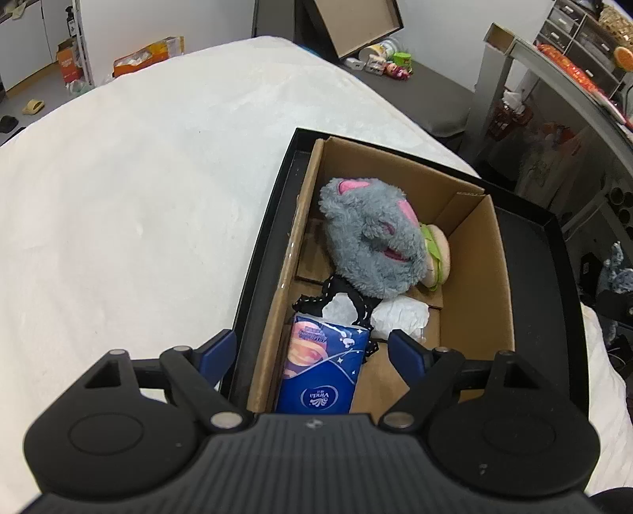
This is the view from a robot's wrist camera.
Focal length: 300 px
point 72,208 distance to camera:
25.5 centimeters
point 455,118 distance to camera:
54.4 centimeters
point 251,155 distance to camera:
32.7 centimeters
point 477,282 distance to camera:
21.0 centimeters
